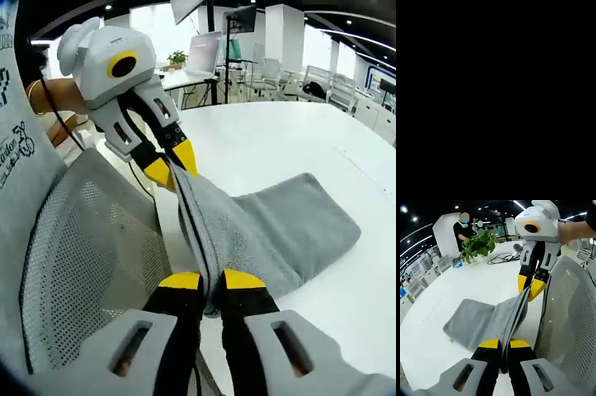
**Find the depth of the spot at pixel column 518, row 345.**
The camera is 8.5 centimetres from the spot at pixel column 518, row 345.

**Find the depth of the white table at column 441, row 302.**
The camera is 46.9 centimetres from the white table at column 441, row 302.

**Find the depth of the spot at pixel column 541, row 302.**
The camera is 29.8 centimetres from the spot at pixel column 541, row 302.

